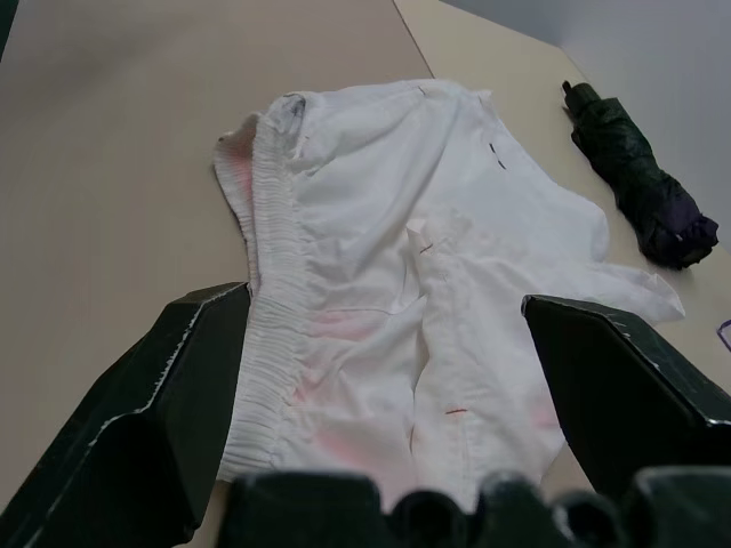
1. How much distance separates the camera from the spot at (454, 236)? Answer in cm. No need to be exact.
About 33 cm.
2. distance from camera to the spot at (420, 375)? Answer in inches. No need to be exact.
About 10 in.
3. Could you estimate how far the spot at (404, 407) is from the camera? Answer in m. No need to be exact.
About 0.23 m.
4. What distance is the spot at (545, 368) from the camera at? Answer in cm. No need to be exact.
About 9 cm.
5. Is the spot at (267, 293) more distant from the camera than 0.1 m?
Yes.
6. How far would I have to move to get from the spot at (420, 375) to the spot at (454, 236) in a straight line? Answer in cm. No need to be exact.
About 12 cm.
